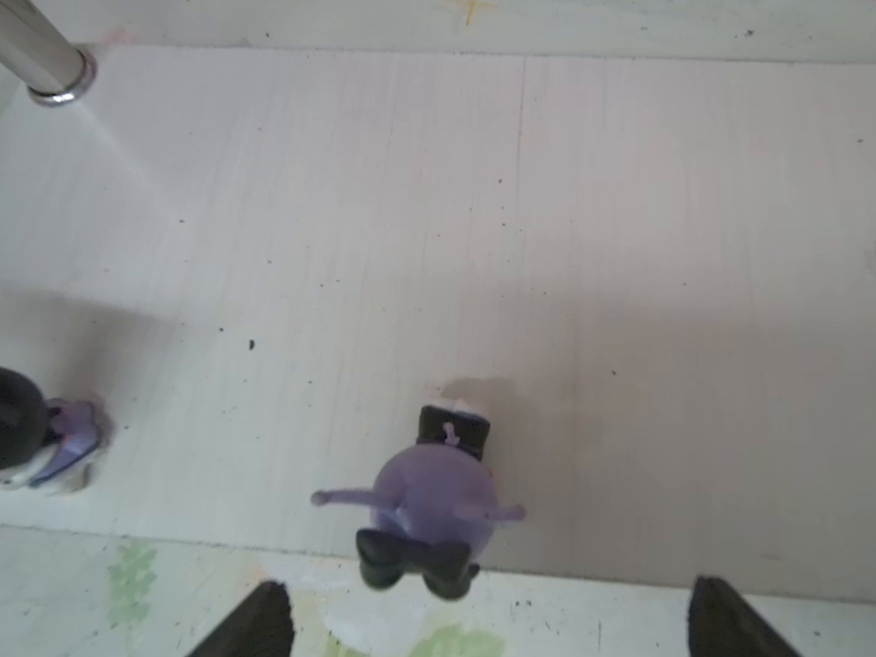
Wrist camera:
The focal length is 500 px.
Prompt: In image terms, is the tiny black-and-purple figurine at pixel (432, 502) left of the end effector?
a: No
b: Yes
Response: b

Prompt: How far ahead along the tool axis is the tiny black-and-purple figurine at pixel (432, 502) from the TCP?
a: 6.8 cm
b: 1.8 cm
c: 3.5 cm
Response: c

